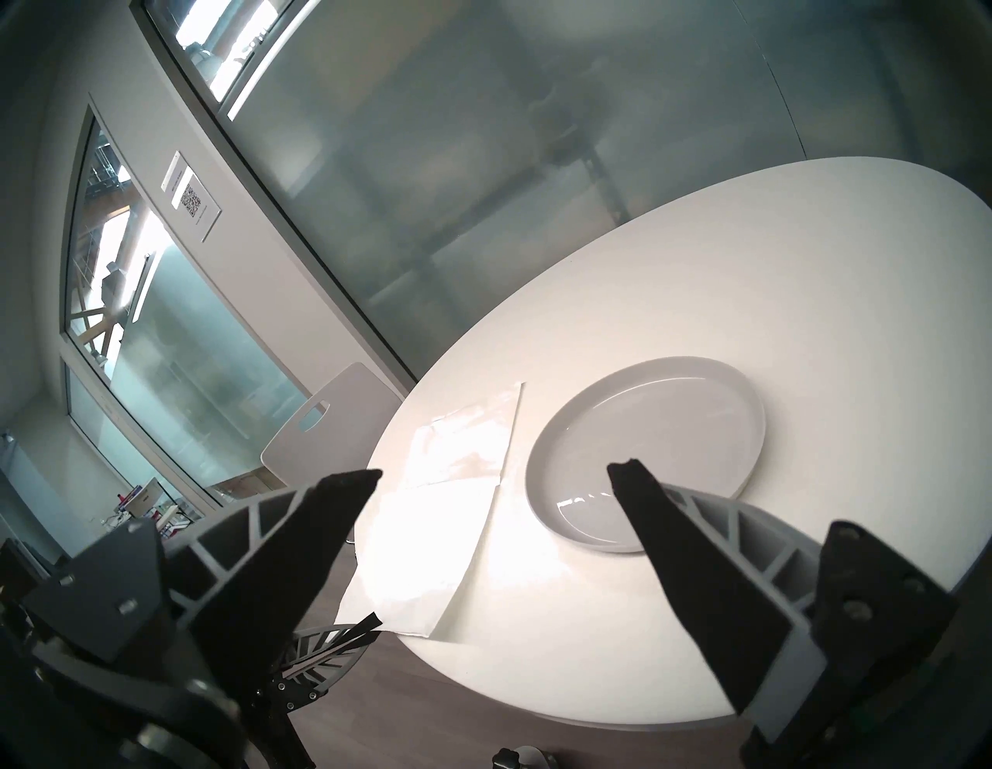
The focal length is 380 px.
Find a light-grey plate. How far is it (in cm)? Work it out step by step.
Position in the image: (687, 418)
Edge pixels: (535, 514), (753, 388)
Apparent size = √((753 - 535)² + (514 - 388)²) = 252 px
Actual size ≈ 18.1 cm
Depth = focal length · actual size / apparent size = 380 · 18.1 / 252 = 27.3 cm
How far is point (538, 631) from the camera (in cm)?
21.6
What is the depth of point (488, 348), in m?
0.691
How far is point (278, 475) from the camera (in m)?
0.915
